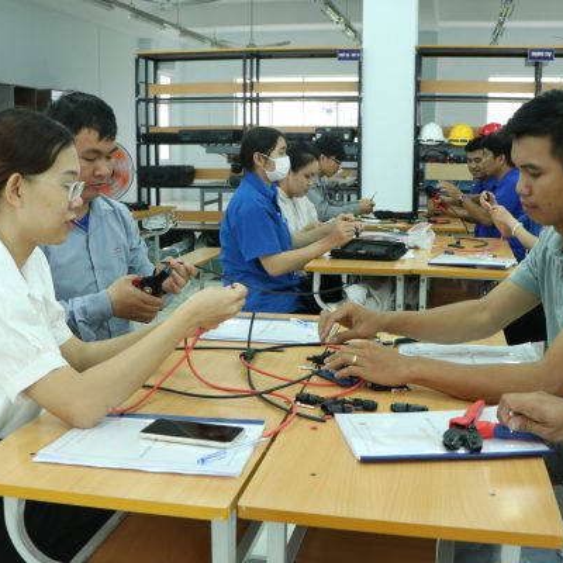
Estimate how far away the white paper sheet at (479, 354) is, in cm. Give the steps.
Opposite edges: (400, 353), (543, 353)
Actual span parallel to the image plane: about 37.5 cm
Apparent span = 543 - 400 = 143 px
Focal length: about 740 px
Distance = focal length * actual span / apparent span = 740 * 37.5 / 143 = 194.1 cm
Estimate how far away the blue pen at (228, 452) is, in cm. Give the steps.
Opposite edges: (195, 460), (255, 447)
Actual span parallel to the image plane: about 10.6 cm
Apparent span = sqrt((255 - 195)^2 + (460 - 447)^2) = 61 px
Distance = focal length * actual span / apparent span = 740 * 10.6 / 61 = 128.6 cm
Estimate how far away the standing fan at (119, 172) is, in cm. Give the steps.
Opposite edges: (124, 147), (113, 199)
Actual span parallel to the image plane: about 17.8 cm
Apparent span = sqrt((124 - 113)^2 + (199 - 147)^2) = 53 px
Distance = focal length * actual span / apparent span = 740 * 17.8 / 53 = 248.5 cm
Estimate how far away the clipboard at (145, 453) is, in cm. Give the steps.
Opposite edges: (42, 448), (249, 457)
Actual span parallel to the image plane: about 35.9 cm
Apparent span = sqrt((249 - 42)^2 + (457 - 448)^2) = 207 px
Distance = focal length * actual span / apparent span = 740 * 35.9 / 207 = 128.3 cm
